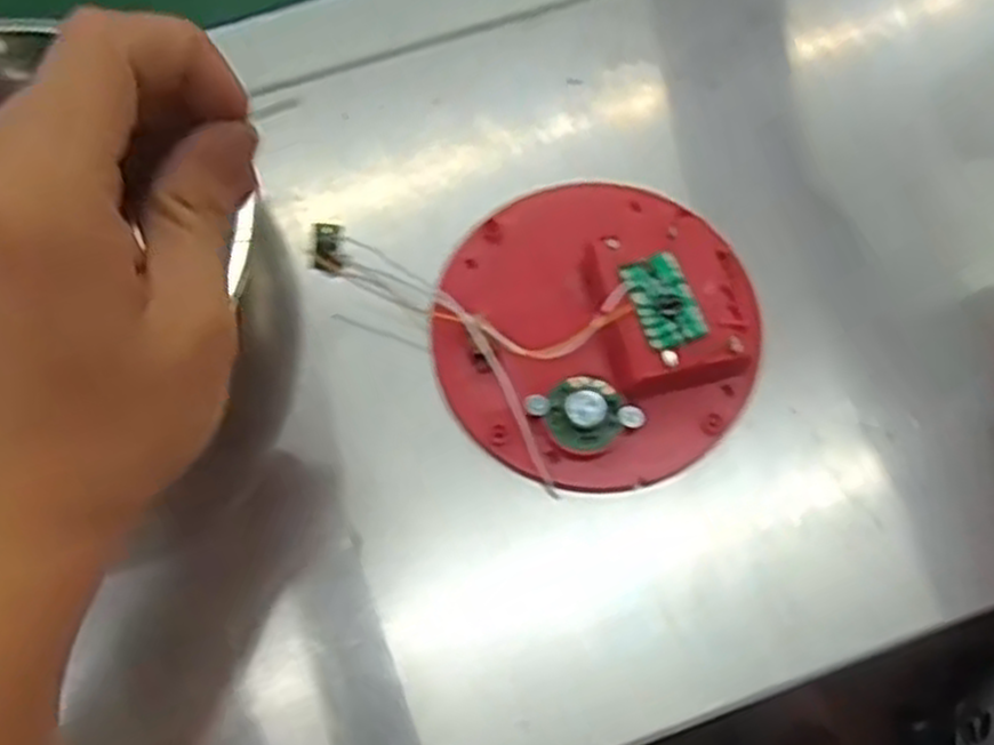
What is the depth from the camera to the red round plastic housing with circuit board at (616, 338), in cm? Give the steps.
Edges: (429, 338), (762, 338)
Physical size across the line of sight ≈ 12.3 cm
Apparent size = 762 - 429 = 333 px
Focal length ≈ 910 px
Distance = focal length × physical size / apparent size = 910 × 12.3 / 333 = 33.6 cm
